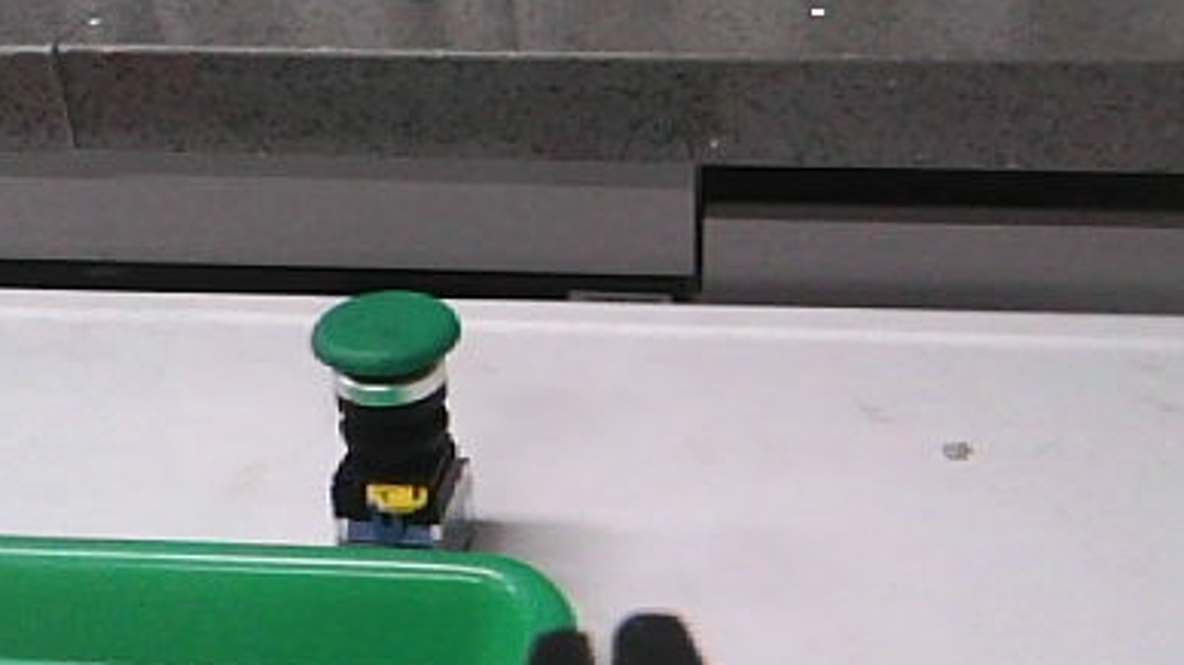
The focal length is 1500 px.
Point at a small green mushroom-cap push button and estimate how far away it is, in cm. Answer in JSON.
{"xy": [382, 334], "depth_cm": 38.3}
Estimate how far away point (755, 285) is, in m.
0.556
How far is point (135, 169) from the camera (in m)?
0.554
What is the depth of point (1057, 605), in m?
0.398
